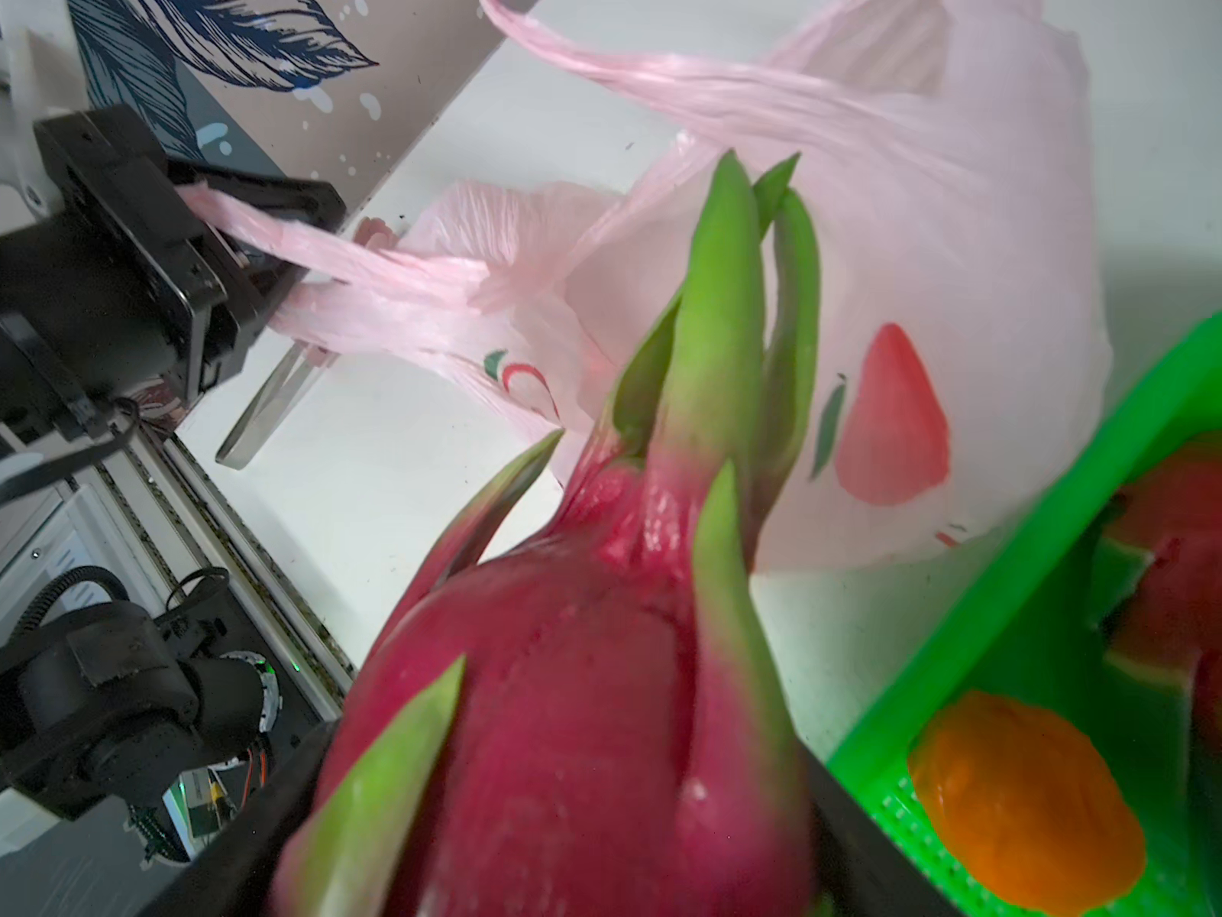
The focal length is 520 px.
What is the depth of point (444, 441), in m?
0.401
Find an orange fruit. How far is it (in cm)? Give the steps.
Location: (1024, 801)
Edges: (946, 849), (1104, 761)
Apparent size = √((1104 − 946)² + (849 − 761)²) = 181 px
Actual size ≈ 6.7 cm
Depth = focal length × actual size / apparent size = 520 × 6.7 / 181 = 19.2 cm
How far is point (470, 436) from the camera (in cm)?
39.6
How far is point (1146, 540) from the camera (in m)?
0.221
